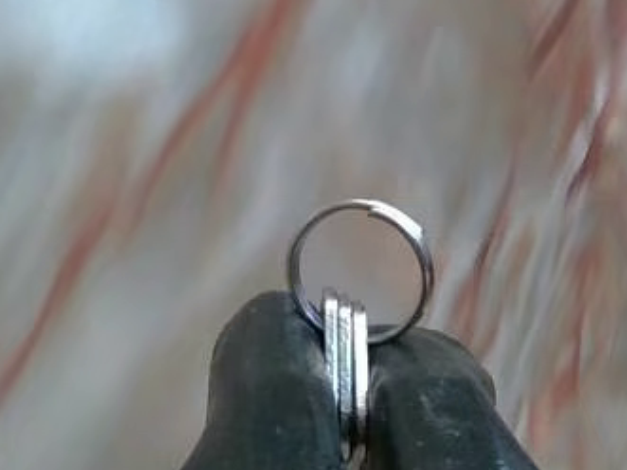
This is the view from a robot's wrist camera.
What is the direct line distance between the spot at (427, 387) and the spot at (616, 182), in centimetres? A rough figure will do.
about 39 cm
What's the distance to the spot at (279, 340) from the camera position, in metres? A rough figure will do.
about 0.08 m
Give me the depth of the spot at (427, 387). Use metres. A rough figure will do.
about 0.07 m
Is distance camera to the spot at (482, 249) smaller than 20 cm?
no
